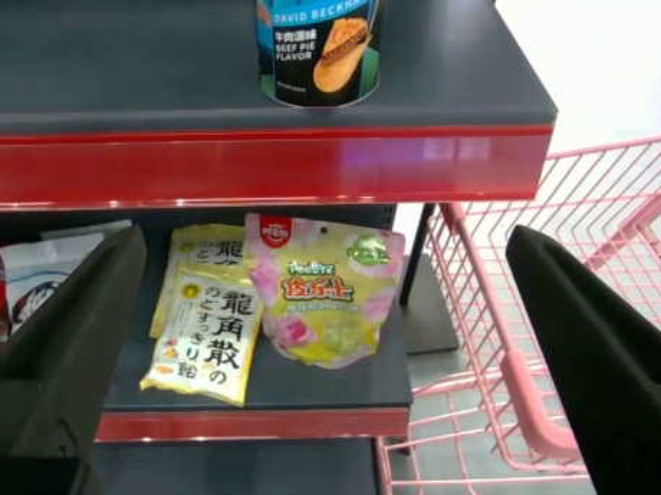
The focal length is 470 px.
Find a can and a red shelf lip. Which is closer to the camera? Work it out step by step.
Can: at (319, 35), depth ≈ 22.1 cm
Red shelf lip: at (165, 425), depth ≈ 59.2 cm
Depths: 22.1 < 59.2
Closer: can
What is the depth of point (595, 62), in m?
1.757
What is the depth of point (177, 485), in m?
0.890
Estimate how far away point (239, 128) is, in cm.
25.4
